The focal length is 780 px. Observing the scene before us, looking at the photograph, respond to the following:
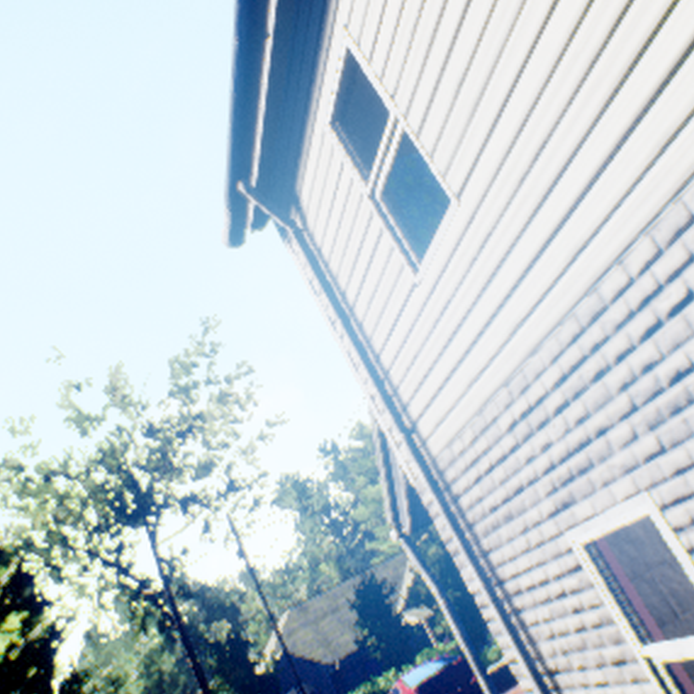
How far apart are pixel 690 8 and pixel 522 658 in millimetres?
4864

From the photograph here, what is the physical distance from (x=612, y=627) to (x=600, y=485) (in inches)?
41.6

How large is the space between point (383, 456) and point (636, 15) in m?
5.35

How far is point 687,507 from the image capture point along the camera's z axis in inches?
154

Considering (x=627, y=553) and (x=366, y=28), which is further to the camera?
(x=627, y=553)

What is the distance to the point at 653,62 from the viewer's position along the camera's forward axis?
10.0 ft

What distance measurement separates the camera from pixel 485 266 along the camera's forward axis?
4.73m

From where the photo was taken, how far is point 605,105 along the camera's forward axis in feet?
11.1

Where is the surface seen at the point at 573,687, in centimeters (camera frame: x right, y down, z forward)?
(160, 240, 578)

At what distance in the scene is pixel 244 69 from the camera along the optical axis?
20.2 feet

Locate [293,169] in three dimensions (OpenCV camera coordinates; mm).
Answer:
(-502, -1655, 7083)

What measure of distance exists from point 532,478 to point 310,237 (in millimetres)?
3250

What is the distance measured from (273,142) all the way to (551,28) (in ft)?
13.4

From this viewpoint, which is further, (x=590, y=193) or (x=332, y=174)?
(x=332, y=174)

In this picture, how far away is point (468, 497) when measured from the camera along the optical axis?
622cm

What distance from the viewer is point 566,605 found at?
17.8 feet

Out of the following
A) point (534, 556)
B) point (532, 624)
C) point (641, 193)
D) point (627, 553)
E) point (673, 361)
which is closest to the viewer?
point (641, 193)

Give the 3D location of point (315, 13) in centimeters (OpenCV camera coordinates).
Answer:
(-24, -244, 553)

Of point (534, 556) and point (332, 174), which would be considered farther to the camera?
point (332, 174)

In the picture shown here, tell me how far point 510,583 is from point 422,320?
2.12m

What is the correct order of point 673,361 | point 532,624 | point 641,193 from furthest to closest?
point 532,624
point 673,361
point 641,193

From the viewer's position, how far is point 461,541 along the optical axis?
640 centimetres

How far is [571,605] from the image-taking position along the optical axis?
5.35m
